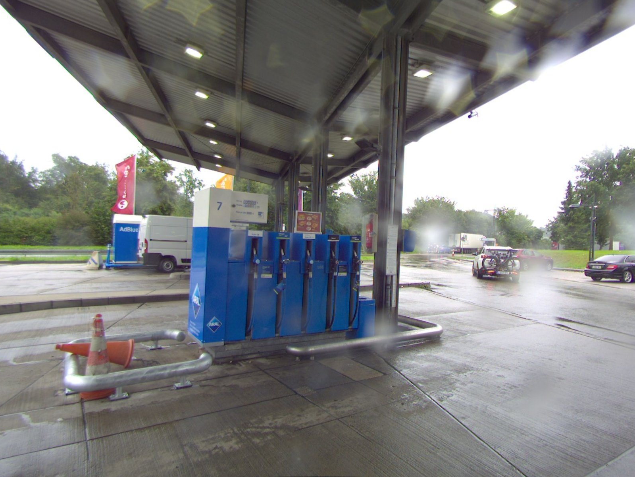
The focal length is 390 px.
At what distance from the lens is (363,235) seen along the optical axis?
6.38 m

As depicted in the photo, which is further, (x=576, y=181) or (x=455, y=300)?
(x=576, y=181)

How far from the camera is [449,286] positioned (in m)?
13.2

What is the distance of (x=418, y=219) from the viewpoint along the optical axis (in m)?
75.5

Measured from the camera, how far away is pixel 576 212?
150ft

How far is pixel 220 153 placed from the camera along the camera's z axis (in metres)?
20.4

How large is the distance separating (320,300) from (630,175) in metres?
52.3

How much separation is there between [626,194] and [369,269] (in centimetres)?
5049

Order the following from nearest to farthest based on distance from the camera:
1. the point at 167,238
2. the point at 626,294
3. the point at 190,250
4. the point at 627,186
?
1. the point at 190,250
2. the point at 626,294
3. the point at 167,238
4. the point at 627,186

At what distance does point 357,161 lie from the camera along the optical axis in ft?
65.4

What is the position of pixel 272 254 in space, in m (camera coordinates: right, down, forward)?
(-0.59, 0.20, 5.04)

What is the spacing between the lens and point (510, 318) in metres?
7.65

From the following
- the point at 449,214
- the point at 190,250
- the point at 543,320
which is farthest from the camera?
the point at 449,214

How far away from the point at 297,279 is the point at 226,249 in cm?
108

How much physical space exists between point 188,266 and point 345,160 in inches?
617

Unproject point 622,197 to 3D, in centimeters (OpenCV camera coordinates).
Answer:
(3421, -443, 4361)

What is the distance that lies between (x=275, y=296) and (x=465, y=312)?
15.8 feet

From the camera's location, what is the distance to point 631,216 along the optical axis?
2043 inches

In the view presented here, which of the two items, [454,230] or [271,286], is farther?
[454,230]

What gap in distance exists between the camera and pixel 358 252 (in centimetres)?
580

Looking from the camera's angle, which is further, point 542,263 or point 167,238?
point 542,263

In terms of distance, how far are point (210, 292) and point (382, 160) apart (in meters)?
3.51

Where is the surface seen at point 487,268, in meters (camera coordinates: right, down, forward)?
(7.50, 1.27, 17.21)
